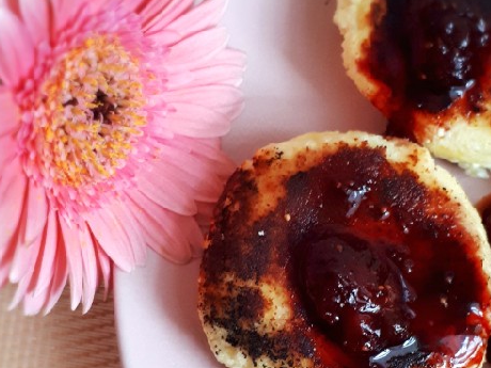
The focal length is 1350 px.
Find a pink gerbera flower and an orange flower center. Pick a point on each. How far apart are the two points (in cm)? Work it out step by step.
Pink gerbera flower: at (80, 100), depth ≈ 26.4 cm
Orange flower center: at (90, 113), depth ≈ 26.7 cm
Offset across the image ≈ 0.3 cm
Depth offset = 26.7 − 26.4 = 0.3 cm
Straight-line distance = √(offset across the image² + depth offset²) = √(0.3² + 0.3²) = 0.4 cm
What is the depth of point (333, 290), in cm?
28.8
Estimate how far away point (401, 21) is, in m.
0.308
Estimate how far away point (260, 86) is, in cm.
31.9
